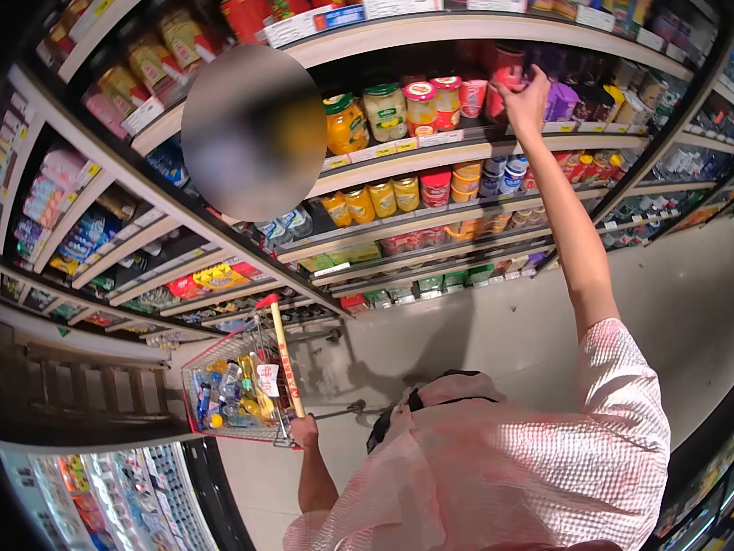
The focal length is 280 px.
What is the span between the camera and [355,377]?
1.69 meters

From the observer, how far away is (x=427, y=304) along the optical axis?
5.596 feet

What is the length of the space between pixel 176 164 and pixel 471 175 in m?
0.73

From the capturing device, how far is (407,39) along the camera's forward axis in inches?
10.38

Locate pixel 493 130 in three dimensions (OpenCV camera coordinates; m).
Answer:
(0.263, -0.313, 0.500)

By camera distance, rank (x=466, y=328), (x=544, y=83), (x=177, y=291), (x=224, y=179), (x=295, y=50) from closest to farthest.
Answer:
(x=295, y=50) → (x=544, y=83) → (x=224, y=179) → (x=177, y=291) → (x=466, y=328)

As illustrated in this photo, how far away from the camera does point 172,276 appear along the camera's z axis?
835 millimetres

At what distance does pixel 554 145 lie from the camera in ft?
1.68

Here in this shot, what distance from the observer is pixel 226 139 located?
0.52 meters

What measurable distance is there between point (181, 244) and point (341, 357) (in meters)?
1.20

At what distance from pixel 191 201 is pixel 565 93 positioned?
851 mm

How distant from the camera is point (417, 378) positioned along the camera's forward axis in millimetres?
1659

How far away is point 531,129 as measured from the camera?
14.02 inches

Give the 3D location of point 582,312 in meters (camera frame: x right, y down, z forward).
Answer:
(0.314, 0.055, 0.322)

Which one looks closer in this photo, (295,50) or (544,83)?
(295,50)

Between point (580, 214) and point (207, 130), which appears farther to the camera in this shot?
point (207, 130)

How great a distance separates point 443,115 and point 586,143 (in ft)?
1.38

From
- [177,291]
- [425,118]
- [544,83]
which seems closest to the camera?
[544,83]

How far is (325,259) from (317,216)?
206mm

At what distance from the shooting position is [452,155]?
52.1cm

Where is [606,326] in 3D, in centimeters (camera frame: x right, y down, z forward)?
(29.9, 6.5, 25.5)

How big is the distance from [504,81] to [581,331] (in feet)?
1.54
